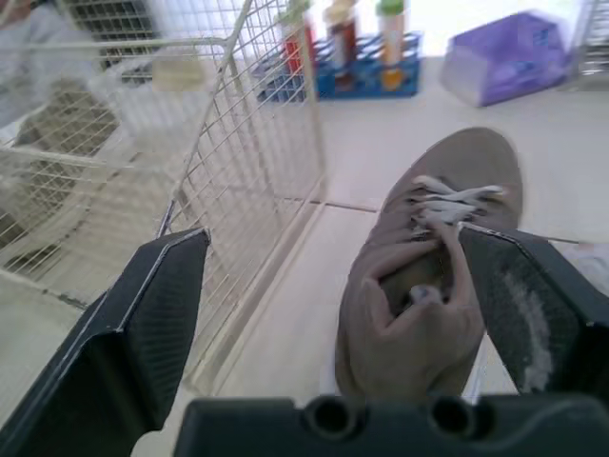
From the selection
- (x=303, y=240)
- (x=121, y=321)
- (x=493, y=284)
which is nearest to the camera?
(x=121, y=321)

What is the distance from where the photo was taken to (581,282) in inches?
2.57

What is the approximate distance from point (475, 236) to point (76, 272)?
14.68 inches

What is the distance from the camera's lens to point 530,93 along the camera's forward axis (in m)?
0.427

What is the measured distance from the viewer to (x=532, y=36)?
408mm

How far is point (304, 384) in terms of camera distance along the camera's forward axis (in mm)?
235

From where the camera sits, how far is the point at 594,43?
40.7 centimetres

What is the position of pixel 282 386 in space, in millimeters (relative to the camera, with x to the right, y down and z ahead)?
(-15, 101, 237)

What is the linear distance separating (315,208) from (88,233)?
0.807ft

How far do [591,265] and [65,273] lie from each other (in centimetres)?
44.0

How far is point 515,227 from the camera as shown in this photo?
0.230m

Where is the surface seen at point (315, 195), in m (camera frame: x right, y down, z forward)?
(0.009, -0.032, 0.362)

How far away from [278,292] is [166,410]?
221mm

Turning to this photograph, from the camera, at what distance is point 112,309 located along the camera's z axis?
63 mm

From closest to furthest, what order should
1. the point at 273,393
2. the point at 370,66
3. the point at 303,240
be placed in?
1. the point at 273,393
2. the point at 303,240
3. the point at 370,66

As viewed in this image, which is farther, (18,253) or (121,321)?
(18,253)

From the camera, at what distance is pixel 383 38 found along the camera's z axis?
1.496ft

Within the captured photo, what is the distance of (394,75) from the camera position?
0.478 m

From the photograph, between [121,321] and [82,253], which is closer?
[121,321]

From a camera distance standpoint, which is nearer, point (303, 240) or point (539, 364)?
point (539, 364)

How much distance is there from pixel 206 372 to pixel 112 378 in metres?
0.208

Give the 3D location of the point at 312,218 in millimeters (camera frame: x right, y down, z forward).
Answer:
(6, -9, 342)

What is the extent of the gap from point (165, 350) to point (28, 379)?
0.290 metres
